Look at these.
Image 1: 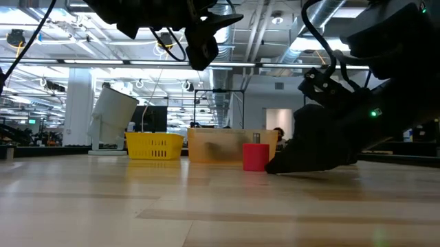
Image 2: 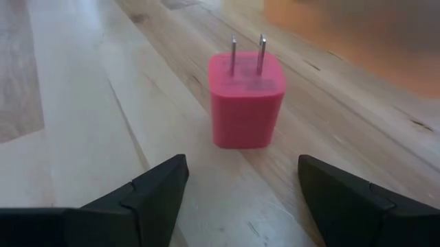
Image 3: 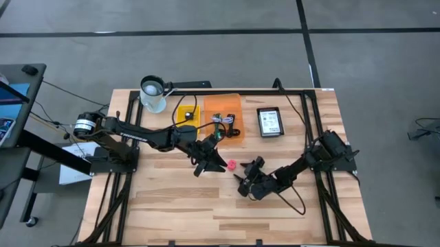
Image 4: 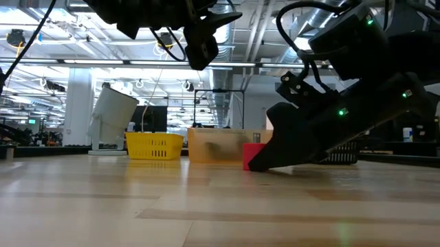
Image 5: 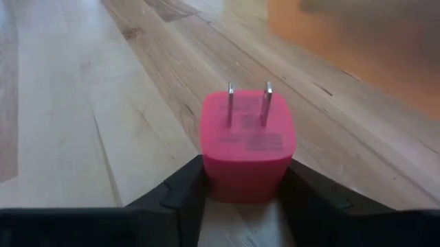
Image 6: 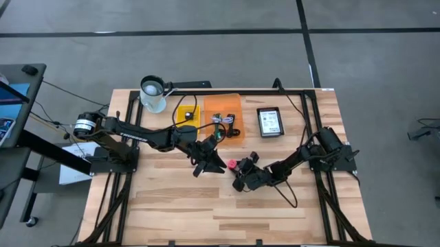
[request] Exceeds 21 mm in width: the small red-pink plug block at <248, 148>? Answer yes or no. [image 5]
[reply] Yes.
